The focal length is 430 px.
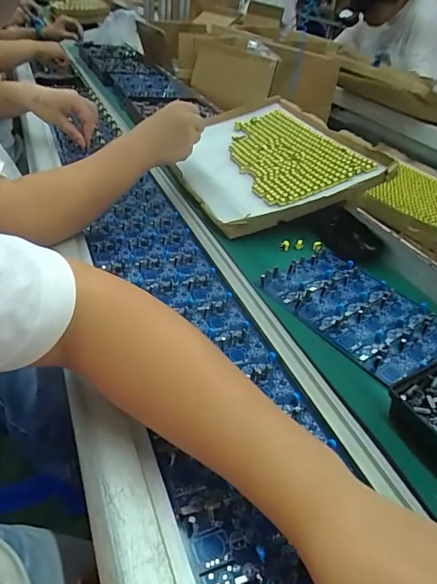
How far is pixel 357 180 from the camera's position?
56.1 centimetres

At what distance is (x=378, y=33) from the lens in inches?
50.94

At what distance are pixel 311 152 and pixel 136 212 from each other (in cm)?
27.0

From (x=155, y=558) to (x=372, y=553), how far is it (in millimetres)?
125

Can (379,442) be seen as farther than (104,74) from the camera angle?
No

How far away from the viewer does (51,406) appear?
0.592m

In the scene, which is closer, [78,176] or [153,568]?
[153,568]

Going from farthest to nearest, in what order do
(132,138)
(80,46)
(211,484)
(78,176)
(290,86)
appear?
1. (80,46)
2. (290,86)
3. (132,138)
4. (78,176)
5. (211,484)

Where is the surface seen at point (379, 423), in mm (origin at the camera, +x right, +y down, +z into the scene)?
(125, 102, 333)

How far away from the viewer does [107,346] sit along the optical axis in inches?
10.57

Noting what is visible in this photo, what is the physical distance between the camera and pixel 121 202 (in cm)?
60.9

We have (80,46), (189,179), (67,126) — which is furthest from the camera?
(80,46)

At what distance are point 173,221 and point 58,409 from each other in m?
0.305

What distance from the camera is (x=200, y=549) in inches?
10.53

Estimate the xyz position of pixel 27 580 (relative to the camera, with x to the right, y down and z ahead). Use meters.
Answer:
(-0.164, 0.247, 0.367)

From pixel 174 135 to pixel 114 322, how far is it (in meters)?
0.362

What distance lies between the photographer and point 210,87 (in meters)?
1.084

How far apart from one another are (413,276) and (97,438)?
364 millimetres

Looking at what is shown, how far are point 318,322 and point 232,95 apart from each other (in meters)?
0.825

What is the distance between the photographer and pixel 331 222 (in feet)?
1.840

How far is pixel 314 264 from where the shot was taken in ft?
1.650

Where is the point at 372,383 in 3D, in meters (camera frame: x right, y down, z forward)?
(0.134, 0.080, 0.373)

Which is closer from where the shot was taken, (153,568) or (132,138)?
(153,568)
